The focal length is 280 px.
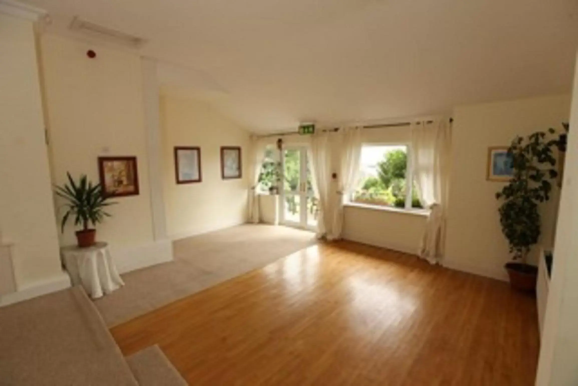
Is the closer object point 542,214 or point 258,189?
point 542,214

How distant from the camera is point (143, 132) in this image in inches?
155

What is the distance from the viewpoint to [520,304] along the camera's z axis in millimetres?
3094

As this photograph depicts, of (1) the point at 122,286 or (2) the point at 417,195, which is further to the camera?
(2) the point at 417,195

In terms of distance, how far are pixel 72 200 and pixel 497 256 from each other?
5359mm

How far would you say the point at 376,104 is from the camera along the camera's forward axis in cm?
427

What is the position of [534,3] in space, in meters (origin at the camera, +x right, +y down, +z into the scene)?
(1.86, -1.43, 2.13)

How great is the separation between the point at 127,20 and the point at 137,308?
9.68 ft

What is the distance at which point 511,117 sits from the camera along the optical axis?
3486 mm

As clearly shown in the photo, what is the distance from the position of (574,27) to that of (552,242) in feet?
7.59

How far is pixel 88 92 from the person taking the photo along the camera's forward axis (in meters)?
3.43

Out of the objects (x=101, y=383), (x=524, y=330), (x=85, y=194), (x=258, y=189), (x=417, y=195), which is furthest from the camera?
(x=258, y=189)

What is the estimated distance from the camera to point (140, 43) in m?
3.34

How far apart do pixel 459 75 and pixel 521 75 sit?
57cm

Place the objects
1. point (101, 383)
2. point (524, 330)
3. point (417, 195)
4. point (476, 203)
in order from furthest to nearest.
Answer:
point (417, 195), point (476, 203), point (524, 330), point (101, 383)

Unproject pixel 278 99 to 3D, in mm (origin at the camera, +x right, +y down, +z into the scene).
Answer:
(-177, -1586, 4762)

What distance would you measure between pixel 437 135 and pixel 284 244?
3.12 m

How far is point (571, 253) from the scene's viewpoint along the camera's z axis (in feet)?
3.98

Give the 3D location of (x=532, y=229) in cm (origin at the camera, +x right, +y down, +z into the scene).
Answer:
(279, 42, 324)

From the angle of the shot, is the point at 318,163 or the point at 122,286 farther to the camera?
the point at 318,163

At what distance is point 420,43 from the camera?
2803 mm

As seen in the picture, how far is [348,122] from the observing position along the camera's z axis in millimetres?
5168

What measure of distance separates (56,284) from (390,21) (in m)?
4.28
